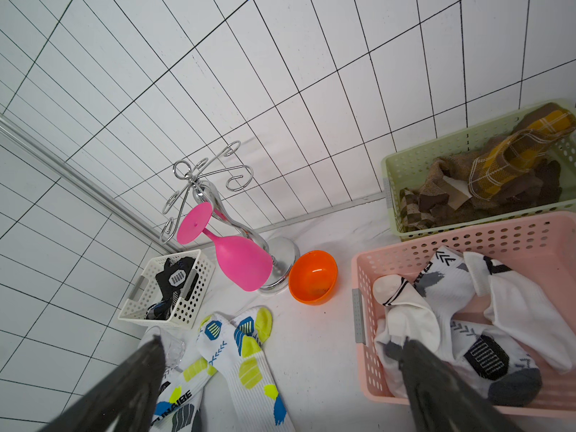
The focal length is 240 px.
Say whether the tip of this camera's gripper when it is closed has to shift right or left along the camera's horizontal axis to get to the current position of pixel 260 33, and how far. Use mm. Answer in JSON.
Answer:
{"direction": "left", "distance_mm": 46}

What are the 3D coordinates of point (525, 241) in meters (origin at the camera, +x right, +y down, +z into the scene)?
(0.348, 0.035, 0.364)

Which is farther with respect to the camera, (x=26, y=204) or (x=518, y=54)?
(x=26, y=204)

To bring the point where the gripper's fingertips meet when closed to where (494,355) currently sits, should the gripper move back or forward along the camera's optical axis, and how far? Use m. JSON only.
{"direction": "forward", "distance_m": 0.218}

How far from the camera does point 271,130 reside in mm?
557

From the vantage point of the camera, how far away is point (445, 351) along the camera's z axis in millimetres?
315

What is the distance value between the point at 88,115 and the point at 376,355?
80.1cm

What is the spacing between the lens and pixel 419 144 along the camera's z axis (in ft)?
1.729

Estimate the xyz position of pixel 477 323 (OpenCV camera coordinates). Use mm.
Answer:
(259, 138, 338)

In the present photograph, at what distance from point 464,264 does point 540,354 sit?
124 millimetres

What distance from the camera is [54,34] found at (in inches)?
18.20

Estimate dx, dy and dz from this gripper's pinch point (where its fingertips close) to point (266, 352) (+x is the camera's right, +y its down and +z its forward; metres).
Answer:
(-0.044, 0.223, 0.423)

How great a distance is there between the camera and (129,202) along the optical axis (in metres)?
0.823

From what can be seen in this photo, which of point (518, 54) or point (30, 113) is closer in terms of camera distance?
point (518, 54)

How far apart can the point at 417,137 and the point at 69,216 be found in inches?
38.52

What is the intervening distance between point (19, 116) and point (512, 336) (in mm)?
1103

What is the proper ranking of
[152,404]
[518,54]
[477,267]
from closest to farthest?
[152,404] → [477,267] → [518,54]

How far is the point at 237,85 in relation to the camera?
0.492 m

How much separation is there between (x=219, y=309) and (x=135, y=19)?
0.626 meters

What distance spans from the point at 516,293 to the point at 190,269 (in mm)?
746

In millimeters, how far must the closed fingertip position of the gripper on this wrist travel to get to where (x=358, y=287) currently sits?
340

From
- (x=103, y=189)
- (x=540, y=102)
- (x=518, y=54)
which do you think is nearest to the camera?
(x=518, y=54)

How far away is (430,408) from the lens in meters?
0.082

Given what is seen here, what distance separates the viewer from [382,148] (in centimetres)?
55.2

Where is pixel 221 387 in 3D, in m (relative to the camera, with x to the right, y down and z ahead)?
(-0.147, 0.351, 0.525)

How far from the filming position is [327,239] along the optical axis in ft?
2.016
